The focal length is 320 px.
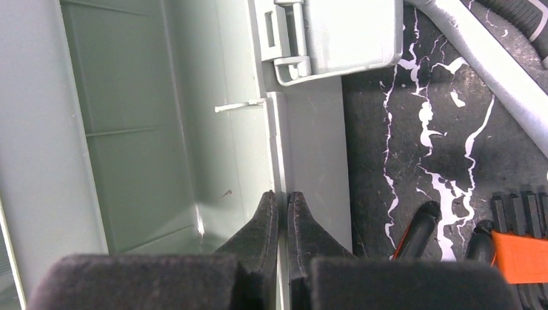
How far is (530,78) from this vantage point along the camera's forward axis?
0.160 m

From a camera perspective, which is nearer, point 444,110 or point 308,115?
point 308,115

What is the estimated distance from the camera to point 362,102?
0.225 m

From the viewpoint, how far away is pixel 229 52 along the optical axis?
0.770 ft

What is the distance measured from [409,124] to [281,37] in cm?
12.2

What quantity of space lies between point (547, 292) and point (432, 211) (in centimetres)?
7.2

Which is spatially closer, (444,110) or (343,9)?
(343,9)

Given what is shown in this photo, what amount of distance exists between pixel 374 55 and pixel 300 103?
47mm

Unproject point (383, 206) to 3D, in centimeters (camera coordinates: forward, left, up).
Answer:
(22.8, -7.9, -3.7)

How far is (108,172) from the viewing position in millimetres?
229

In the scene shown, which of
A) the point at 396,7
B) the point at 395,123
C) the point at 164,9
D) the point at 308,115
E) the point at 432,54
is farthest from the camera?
the point at 164,9

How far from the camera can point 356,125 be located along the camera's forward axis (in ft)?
0.757

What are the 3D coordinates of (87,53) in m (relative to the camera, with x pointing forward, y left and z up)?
(0.214, 0.122, 0.066)

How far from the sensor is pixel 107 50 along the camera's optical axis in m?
0.223

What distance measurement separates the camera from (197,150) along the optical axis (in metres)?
0.271

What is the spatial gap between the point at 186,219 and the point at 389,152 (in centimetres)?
17.6

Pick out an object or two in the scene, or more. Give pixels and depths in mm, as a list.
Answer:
- latch (344, 21): 121 mm

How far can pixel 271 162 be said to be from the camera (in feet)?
0.431
